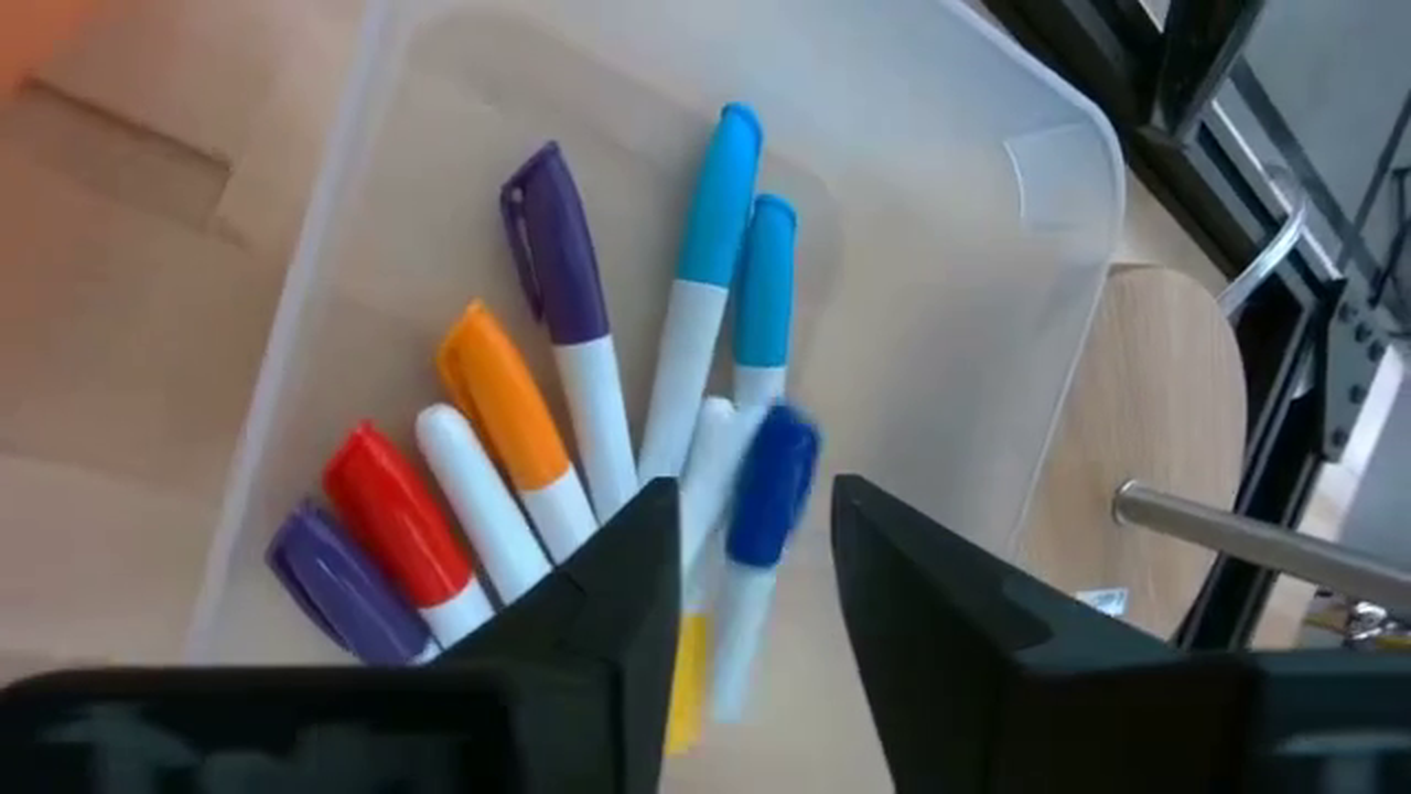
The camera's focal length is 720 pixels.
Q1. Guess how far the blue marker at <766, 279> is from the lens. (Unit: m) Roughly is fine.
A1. about 0.16 m

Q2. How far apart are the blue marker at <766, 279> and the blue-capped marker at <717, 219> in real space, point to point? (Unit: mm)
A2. about 17 mm

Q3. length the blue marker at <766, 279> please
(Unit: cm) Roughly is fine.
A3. about 5 cm

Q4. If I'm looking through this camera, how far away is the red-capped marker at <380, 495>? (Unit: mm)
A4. about 133 mm

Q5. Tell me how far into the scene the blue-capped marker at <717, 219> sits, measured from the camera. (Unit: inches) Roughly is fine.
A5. about 6 in

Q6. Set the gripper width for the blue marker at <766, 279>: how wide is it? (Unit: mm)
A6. about 13 mm

